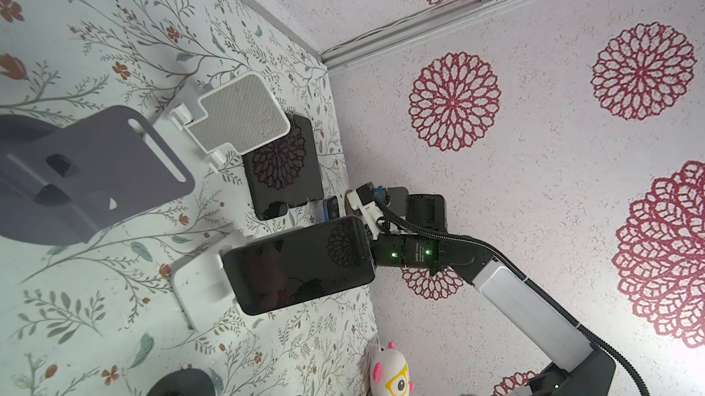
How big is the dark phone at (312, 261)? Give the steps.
Actual span: about 14.5 cm
Edge pixels: (231, 284), (369, 246)
Span in pixels = sqrt((369 - 231)^2 + (284 - 246)^2) = 143 px
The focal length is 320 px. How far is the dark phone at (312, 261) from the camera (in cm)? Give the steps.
Depth = focal length * actual span / span in pixels = 320 * 14.5 / 143 = 32.4 cm
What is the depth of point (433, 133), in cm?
78.1
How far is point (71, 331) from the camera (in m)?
0.225
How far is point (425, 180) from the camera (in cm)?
80.5
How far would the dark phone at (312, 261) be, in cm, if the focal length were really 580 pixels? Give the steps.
Depth = focal length * actual span / span in pixels = 580 * 14.5 / 143 = 58.8 cm
